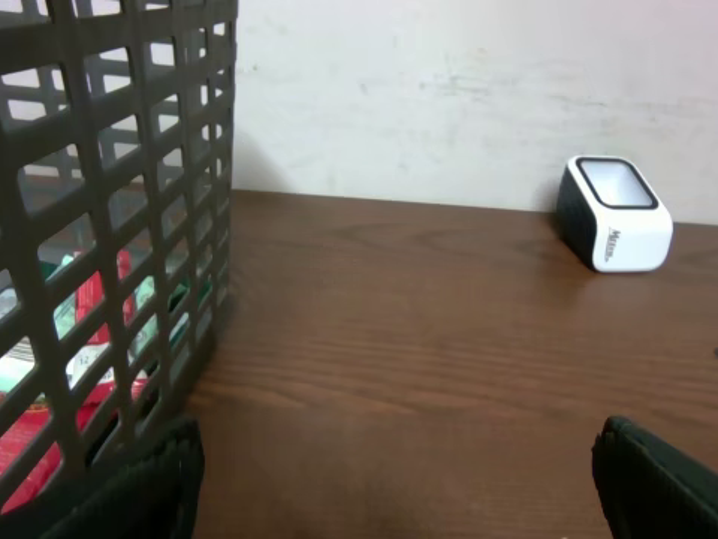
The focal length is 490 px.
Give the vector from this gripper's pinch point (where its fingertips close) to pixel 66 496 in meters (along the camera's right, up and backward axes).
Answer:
(-0.044, 0.004, 0.030)

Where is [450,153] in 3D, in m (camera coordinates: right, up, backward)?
(0.113, 0.141, -0.585)

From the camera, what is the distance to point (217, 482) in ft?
0.892

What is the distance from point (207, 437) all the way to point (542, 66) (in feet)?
1.637

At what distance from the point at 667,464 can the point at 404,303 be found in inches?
14.11

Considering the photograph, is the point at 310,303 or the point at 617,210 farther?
the point at 617,210

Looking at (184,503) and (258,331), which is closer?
(184,503)

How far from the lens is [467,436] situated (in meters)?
0.304

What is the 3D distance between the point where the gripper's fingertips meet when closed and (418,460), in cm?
21.1

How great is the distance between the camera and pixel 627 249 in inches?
18.55

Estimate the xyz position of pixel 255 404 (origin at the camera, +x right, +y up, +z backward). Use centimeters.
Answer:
(-6.7, -8.8, -32.1)

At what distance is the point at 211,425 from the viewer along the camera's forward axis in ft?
1.000

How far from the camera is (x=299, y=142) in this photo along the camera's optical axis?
1.942ft

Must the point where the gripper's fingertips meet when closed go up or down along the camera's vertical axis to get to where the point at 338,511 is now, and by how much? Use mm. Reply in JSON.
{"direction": "down", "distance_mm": 95}

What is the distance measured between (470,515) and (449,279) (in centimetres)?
24.1

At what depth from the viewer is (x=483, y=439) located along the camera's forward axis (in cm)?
30.2

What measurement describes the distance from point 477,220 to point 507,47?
0.196m

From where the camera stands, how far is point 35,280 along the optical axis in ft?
0.459

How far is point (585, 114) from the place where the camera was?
1.806ft

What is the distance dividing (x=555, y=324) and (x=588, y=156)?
0.230 meters

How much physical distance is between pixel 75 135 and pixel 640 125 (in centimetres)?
59.8

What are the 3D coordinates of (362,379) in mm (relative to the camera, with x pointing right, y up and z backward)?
(3, -78, -345)

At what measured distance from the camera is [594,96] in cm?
54.0

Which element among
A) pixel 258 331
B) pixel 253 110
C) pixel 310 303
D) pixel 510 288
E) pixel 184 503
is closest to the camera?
pixel 184 503

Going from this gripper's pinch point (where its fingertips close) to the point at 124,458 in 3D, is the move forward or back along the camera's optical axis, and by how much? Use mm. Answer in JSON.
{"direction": "back", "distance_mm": 20}

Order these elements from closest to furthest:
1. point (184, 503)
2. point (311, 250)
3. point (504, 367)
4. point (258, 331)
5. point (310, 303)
point (184, 503) → point (504, 367) → point (258, 331) → point (310, 303) → point (311, 250)

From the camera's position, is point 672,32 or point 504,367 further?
point 672,32
